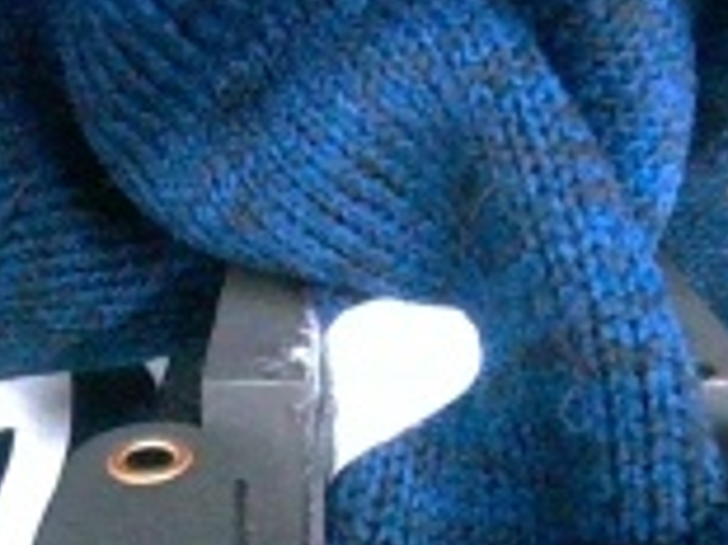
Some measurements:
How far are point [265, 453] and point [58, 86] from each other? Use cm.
Approx. 3.2 cm

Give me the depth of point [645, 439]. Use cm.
Approx. 7.1 cm

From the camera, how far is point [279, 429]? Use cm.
Approx. 7.7 cm

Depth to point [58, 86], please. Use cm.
Approx. 7.7 cm

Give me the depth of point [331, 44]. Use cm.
Approx. 7.7 cm

